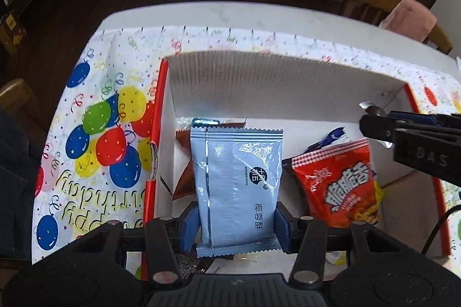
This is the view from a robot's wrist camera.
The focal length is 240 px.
Input: Can you estimate how wide the light blue packet near (235, 163) actually is? Round it. Use a full sentence.
Output: For the light blue packet near (235, 163), the width is 5 cm.
Input: Which is nearest the camera out of the red chip bag near (335, 176) and the light blue packet near (235, 163)? Use a full sentence.
Output: Between the red chip bag near (335, 176) and the light blue packet near (235, 163), the one that comes first in depth is the light blue packet.
Input: Please estimate the real-world length of the light blue packet near (235, 163), taking its longest visible dimension. Round it. Use a full sentence.
Output: Along its longest axis, the light blue packet near (235, 163) measures 8 cm.
